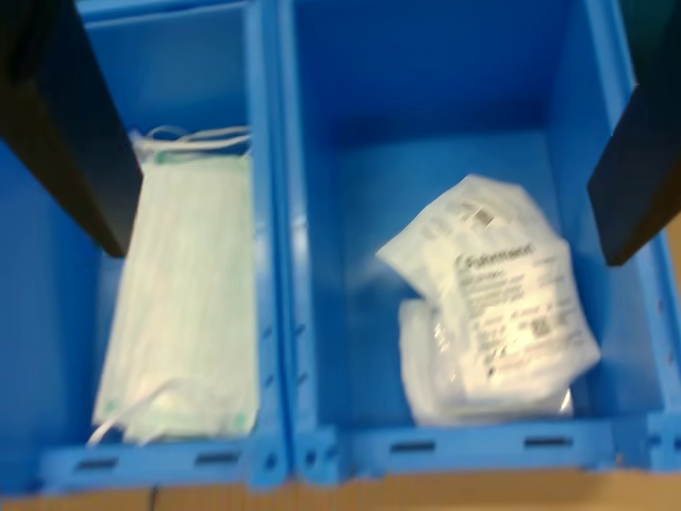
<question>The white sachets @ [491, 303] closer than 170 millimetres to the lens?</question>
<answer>No</answer>
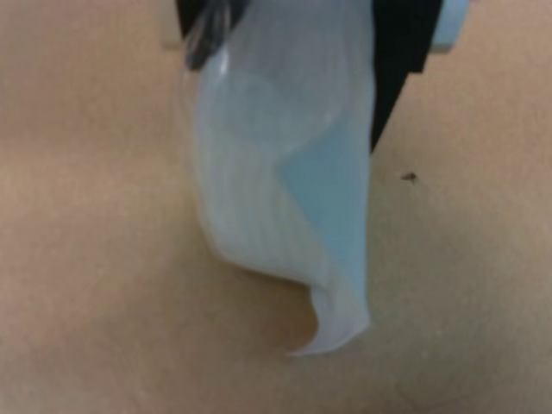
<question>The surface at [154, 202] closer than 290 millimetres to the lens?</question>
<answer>Yes</answer>
